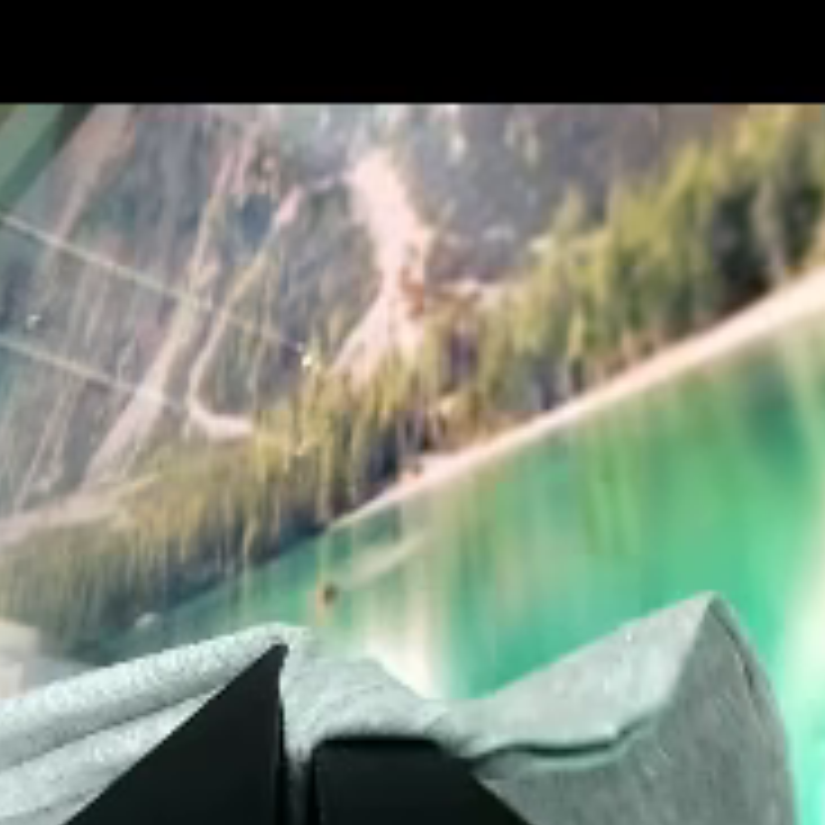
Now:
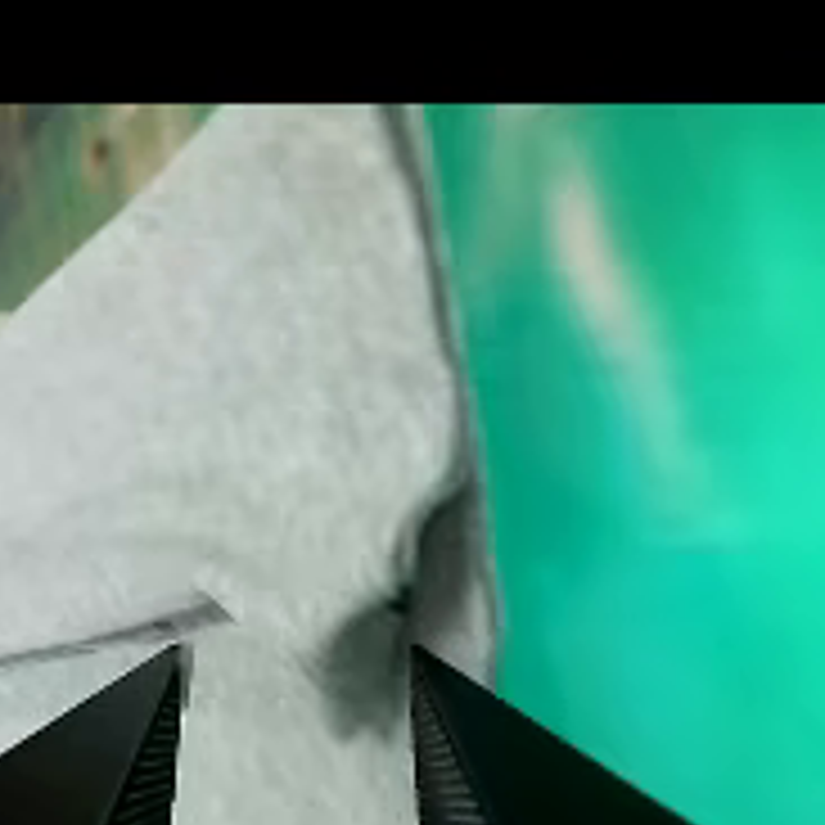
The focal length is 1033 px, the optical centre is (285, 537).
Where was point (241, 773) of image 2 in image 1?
out of view
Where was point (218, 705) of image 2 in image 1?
out of view
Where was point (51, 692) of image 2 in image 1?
out of view
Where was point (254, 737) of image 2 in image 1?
out of view
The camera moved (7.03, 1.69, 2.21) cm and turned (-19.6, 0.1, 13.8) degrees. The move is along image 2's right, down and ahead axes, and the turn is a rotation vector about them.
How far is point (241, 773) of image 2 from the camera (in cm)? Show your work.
Match in image 1: out of view, so can't triangulate
Depth ≈ 28.8 cm
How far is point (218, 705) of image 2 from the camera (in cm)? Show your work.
Match in image 1: out of view, so can't triangulate
Depth ≈ 29.3 cm
